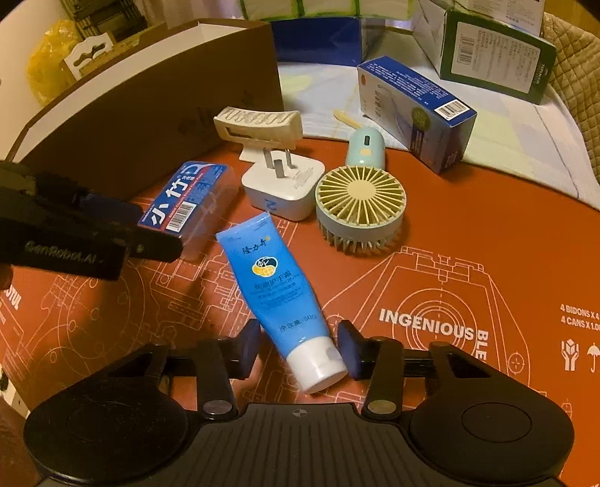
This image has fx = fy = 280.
### The blue-and-white carton at (417, 112): less than 30 cm from camera?
yes

### Can you tell if the blue floss-pick case at (186, 204) is closer to the camera than the blue hand-cream tube at (278, 296)?
no

### The cream rack at (258, 125) closer than 9.3 cm to the lens?
no

### camera distance: the green hand fan at (360, 206) less than the large brown cardboard box at (150, 112)?
yes

### Which is closer: point (129, 341), point (146, 399)?
point (146, 399)

### How far is the white plug adapter at (284, 188) from me, looking through this camera in cm?
roughly 20.0 cm

### how much further is point (343, 392) than point (108, 387) from the cam
[cm]
roughly 9.4 cm

### Estimate the distance that separates the blue hand-cream tube at (278, 296) and the blue floss-pick case at (186, 204). [cm]
roughly 10.9 cm

